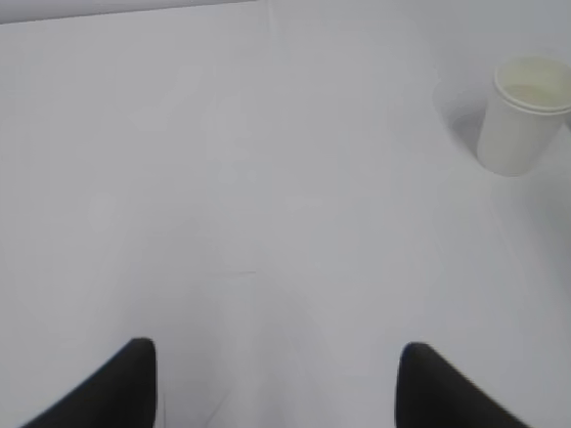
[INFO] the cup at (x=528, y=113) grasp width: 6.6 cm
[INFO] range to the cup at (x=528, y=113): 40.0 cm
